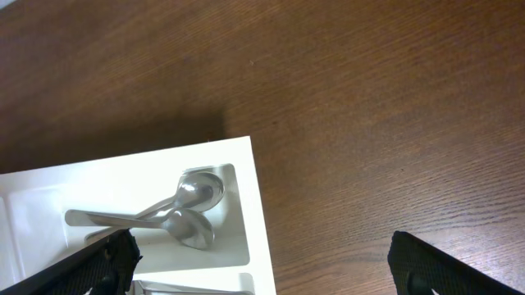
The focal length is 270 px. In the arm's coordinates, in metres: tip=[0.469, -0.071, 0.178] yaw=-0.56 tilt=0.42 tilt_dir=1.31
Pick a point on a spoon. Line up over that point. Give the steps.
Spoon: pixel (186, 224)
Going straight down, the gripper lands at: (284, 175)
Error right in the image ≈ -0.100 m
Error up in the image ≈ -0.051 m
Image right, in the arm's axes = (cos(yaw), sin(yaw)) = (cos(-0.56), sin(-0.56)) = (0.847, -0.531)
Image up, in the arm's axes = (-sin(yaw), cos(yaw)) = (0.531, 0.847)
Move = error right × image right + error up × image up = -0.100 × (0.847, -0.531) + (-0.051) × (0.531, 0.847) = (-0.112, 0.010) m
Target = tip + move = (0.469, -0.071) + (-0.112, 0.010) = (0.357, -0.061) m
Distance to move = √((-0.112)² + 0.010²) = 0.112 m
Already lined up (within 0.02 m)? 0.112 ≥ 0.02, so no
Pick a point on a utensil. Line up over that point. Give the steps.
Utensil: pixel (199, 193)
Going straight down, the gripper lands at: (284, 175)
Error right in the image ≈ -0.085 m
Error up in the image ≈ -0.018 m
Image right, in the arm's axes = (cos(yaw), sin(yaw)) = (cos(-0.56), sin(-0.56)) = (0.847, -0.531)
Image up, in the arm's axes = (-sin(yaw), cos(yaw)) = (0.531, 0.847)
Move = error right × image right + error up × image up = -0.085 × (0.847, -0.531) + (-0.018) × (0.531, 0.847) = (-0.082, 0.030) m
Target = tip + move = (0.469, -0.071) + (-0.082, 0.030) = (0.387, -0.041) m
Distance to move = √((-0.082)² + 0.030²) = 0.087 m
Already lined up (within 0.02 m)? 0.087 ≥ 0.02, so no
